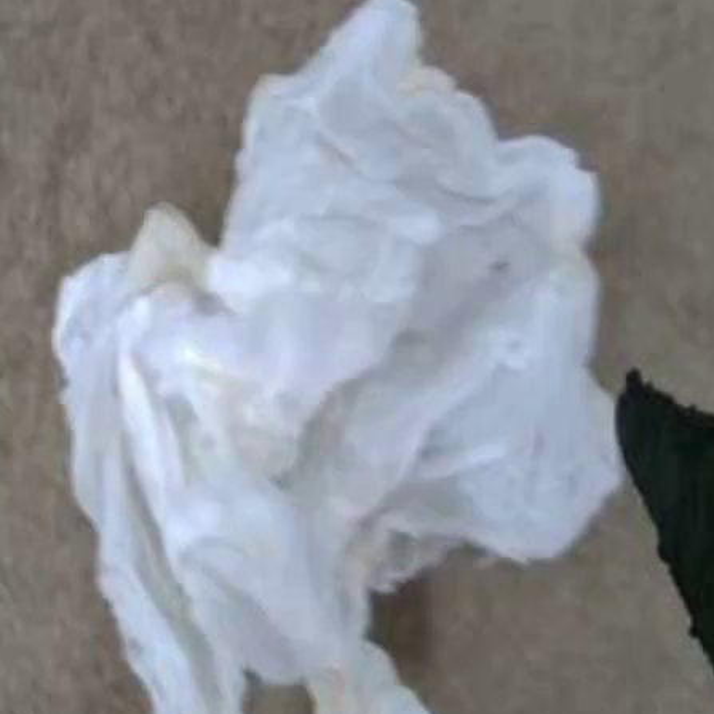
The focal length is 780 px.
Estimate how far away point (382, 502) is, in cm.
15.4
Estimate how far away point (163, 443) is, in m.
0.147
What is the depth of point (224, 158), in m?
0.175
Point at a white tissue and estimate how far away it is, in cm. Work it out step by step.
Pixel: (341, 395)
Endpoints: (67, 419), (591, 377)
Apparent size = sqrt((591 - 67)^2 + (419 - 377)^2) = 526 px
Actual size ≈ 10.5 cm
Distance = focal length * actual size / apparent size = 780 * 10.5 / 526 = 15.6 cm
